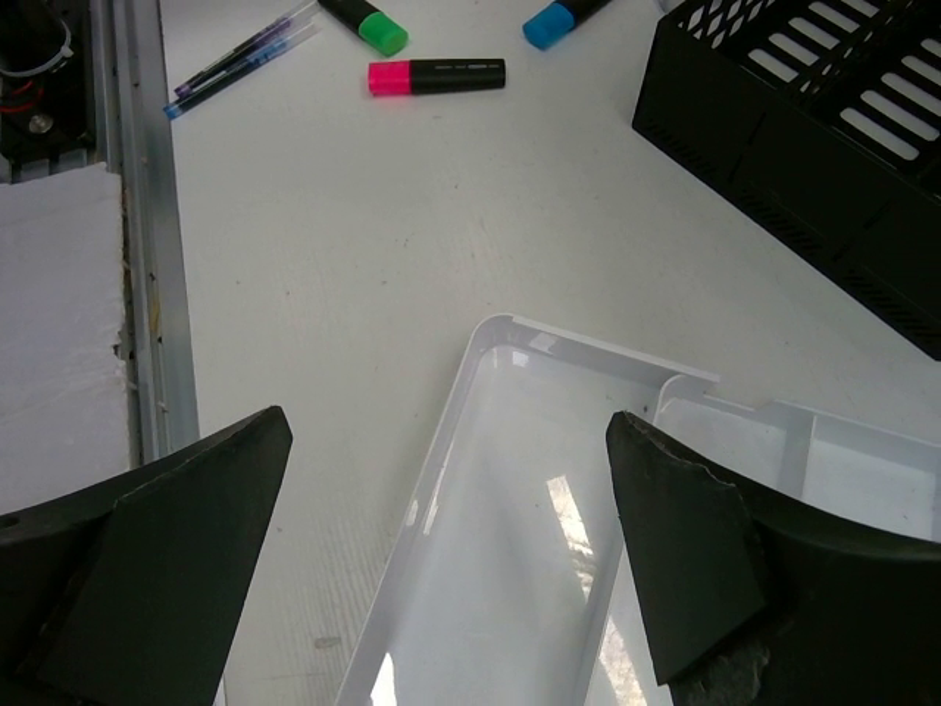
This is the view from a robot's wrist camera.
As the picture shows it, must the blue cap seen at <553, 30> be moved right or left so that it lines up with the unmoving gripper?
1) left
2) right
1) left
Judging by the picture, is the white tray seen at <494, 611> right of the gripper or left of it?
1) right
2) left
1) right
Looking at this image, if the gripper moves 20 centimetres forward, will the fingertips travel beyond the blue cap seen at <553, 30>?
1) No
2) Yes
1) No
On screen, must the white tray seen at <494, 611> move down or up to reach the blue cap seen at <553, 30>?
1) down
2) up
2) up
